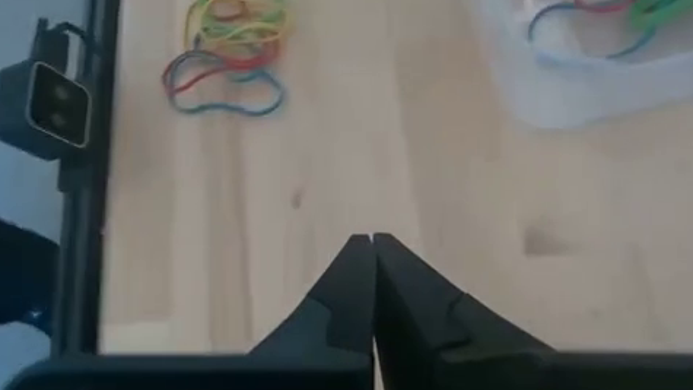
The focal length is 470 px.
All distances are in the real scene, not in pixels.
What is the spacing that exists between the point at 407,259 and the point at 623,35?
22.1 centimetres

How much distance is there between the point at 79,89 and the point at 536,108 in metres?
0.27

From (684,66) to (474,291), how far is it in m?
0.15

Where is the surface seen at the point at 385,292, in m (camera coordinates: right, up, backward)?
(0.007, -0.017, -0.082)

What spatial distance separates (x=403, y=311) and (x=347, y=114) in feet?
0.67

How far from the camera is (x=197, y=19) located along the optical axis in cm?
30.6

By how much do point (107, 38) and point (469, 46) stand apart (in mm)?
243

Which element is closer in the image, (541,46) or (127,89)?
(541,46)

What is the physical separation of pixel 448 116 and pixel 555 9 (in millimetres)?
81

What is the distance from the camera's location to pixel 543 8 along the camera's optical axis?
0.26 metres

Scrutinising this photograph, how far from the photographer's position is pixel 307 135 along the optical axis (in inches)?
10.57

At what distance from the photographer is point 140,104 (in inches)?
11.79

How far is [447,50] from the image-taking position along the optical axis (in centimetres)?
26.6

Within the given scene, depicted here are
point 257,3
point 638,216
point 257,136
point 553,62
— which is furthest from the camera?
point 257,3

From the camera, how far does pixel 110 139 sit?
11.71 inches

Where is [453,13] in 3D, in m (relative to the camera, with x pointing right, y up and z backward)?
(0.060, 0.103, -0.271)

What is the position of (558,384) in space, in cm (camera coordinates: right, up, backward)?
(1.6, -1.4, -3.7)

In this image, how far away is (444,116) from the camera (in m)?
0.26

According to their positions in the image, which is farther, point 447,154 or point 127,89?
point 127,89

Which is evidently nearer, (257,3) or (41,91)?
(41,91)

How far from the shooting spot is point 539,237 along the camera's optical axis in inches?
9.01

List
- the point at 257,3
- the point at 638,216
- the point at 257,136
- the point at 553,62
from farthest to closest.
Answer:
the point at 257,3, the point at 257,136, the point at 553,62, the point at 638,216

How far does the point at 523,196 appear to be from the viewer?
0.24 metres
